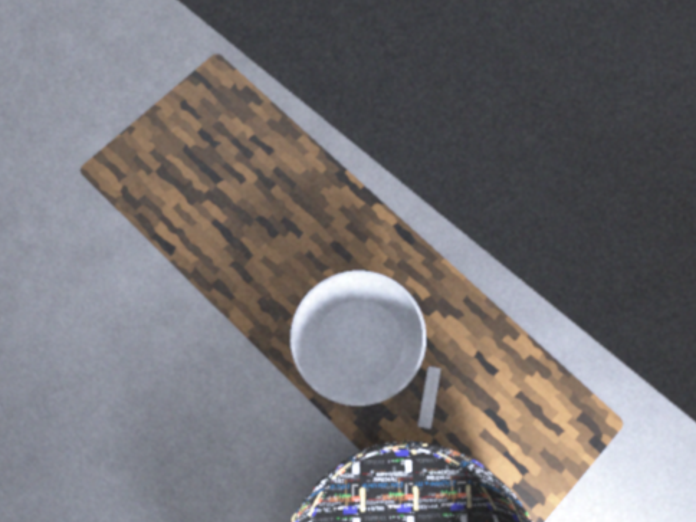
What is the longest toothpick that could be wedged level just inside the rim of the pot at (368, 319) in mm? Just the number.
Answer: 133
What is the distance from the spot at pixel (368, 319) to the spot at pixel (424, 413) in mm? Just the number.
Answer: 123
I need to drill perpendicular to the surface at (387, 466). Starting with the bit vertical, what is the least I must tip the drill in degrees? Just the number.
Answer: 0
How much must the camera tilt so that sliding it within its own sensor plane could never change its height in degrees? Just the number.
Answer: 15
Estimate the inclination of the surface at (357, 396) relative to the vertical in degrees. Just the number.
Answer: 16
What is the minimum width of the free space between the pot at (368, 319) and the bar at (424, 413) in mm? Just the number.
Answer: 26
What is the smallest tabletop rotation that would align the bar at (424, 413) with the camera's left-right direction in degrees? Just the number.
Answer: 78
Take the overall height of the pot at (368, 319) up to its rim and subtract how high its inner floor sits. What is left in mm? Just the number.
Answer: 60
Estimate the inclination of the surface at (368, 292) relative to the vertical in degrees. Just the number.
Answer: 19
